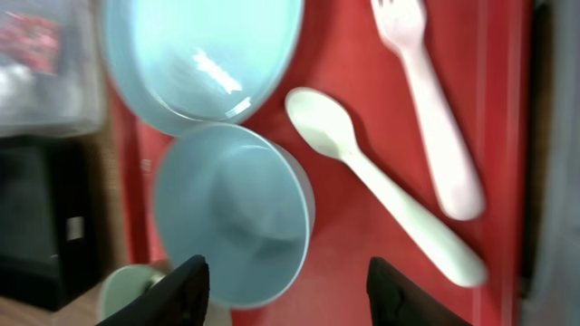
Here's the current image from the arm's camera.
In the pointing direction, the distance still to close between the jaws and the white spoon at (319,117) is 11.3 cm.
In the camera picture, the vertical way to aim at the white spoon at (319,117) is up.
Measured sideways from the fingers, the position of the white spoon at (319,117) is 2.0 cm to the right.
